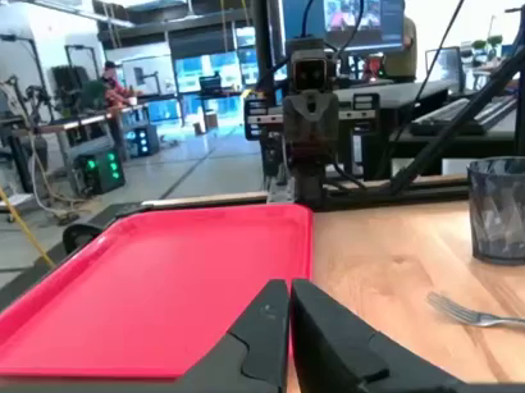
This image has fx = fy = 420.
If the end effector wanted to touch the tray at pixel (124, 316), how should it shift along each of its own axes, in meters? 0.16 m to the left; 0.21 m down; 0.33 m forward
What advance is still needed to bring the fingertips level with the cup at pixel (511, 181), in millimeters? 348 mm
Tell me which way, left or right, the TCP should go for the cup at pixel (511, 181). right
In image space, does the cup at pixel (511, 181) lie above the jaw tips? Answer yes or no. yes
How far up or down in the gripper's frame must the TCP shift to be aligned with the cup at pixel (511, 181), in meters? 0.05 m down
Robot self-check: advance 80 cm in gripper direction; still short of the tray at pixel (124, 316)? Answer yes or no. no
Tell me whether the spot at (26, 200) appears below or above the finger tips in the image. above
